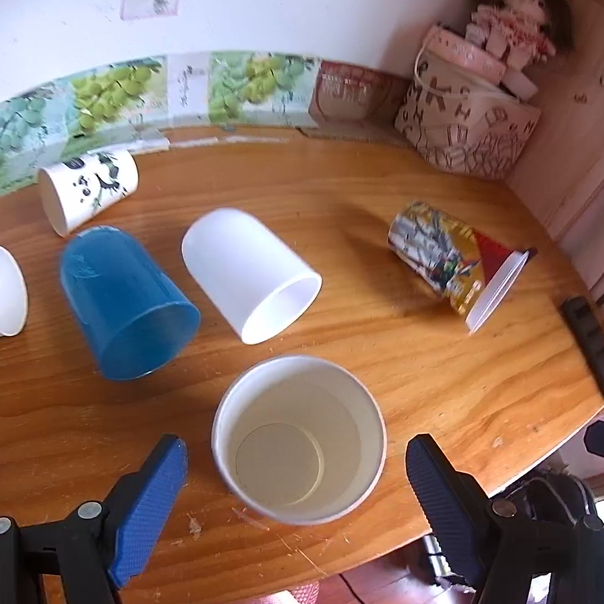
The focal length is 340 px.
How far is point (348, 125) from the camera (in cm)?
44.2
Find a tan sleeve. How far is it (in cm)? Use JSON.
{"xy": [299, 440], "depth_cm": 21.0}
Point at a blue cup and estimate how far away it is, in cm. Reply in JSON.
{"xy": [125, 302], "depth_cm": 17.2}
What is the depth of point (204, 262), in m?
0.217
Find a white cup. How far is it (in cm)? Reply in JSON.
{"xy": [250, 283], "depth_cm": 20.2}
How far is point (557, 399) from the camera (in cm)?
27.2
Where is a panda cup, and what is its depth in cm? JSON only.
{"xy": [88, 191], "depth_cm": 23.3}
